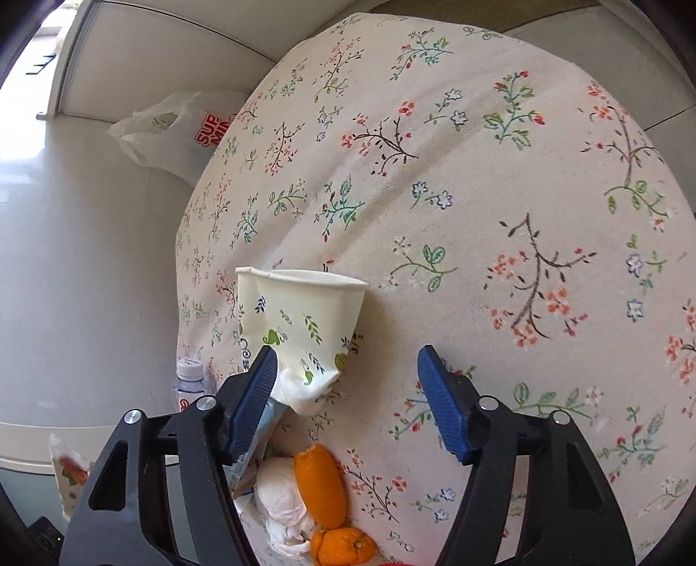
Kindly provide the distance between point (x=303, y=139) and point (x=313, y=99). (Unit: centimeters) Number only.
4.2
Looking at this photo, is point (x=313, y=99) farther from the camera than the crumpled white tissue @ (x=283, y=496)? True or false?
true
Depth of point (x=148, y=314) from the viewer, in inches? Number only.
19.2
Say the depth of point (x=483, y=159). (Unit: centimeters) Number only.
10.6
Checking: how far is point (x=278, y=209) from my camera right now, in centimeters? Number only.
19.9
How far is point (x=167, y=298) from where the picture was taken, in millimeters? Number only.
540
